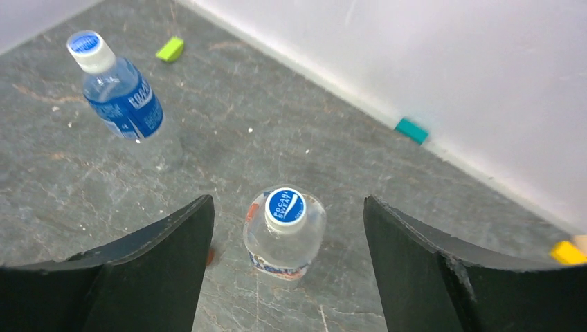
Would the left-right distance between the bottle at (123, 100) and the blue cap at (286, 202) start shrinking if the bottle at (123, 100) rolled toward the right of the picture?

Yes.

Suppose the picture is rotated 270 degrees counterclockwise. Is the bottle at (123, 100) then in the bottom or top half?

Top.

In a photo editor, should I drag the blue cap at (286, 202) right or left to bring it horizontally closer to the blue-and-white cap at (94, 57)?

Left.

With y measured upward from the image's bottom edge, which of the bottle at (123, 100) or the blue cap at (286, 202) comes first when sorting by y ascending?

The blue cap.

